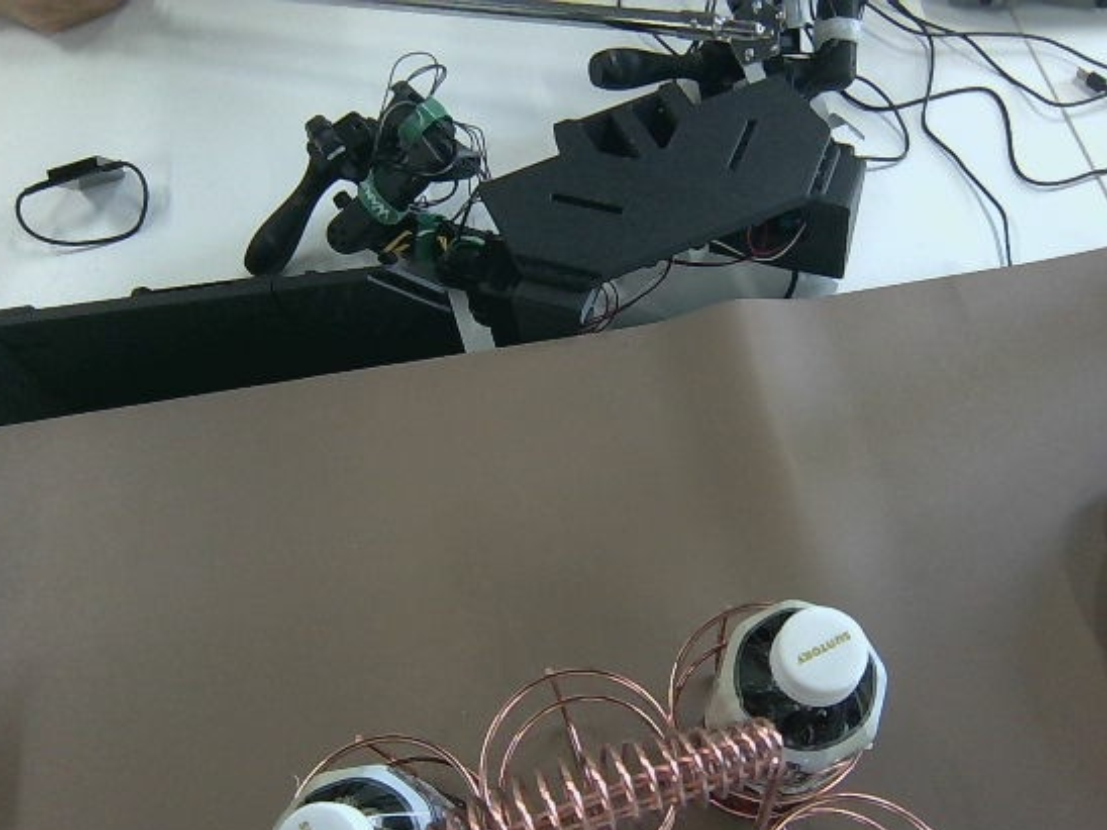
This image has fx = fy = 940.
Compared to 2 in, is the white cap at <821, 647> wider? no
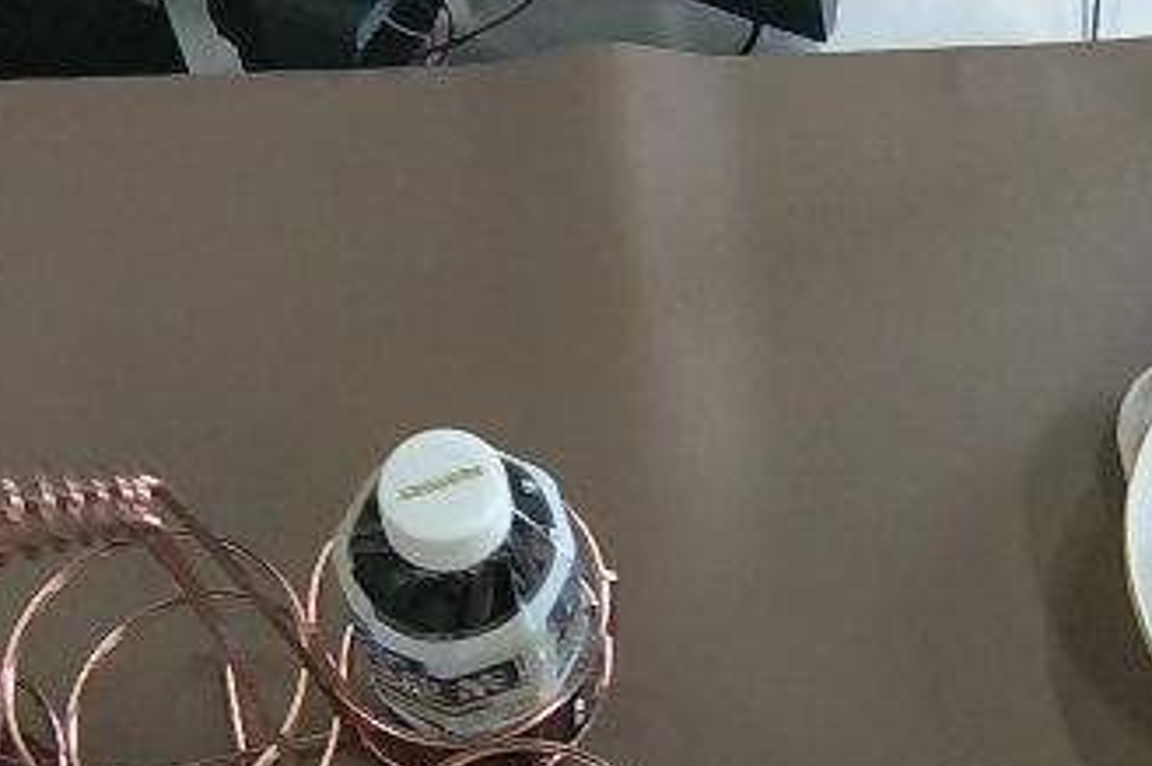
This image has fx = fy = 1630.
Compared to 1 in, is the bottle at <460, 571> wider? yes
